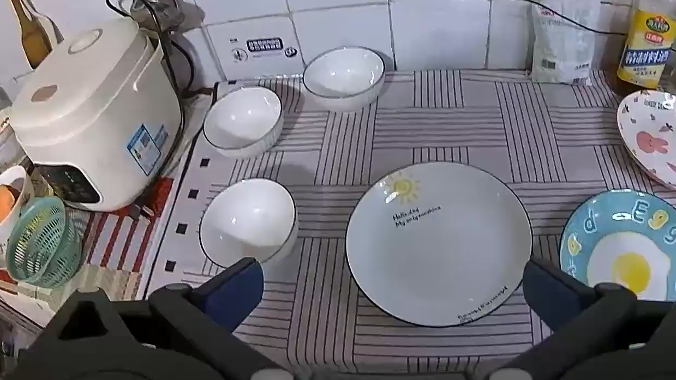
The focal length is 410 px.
The round white sun plate at <440, 237>: how wide? Reply in plain English.
20.0 cm or so.
whats closer to the camera the white strawberry-print plate at <667, 133> or the rice cooker at <97, 114>
Reply in plain English.
The rice cooker.
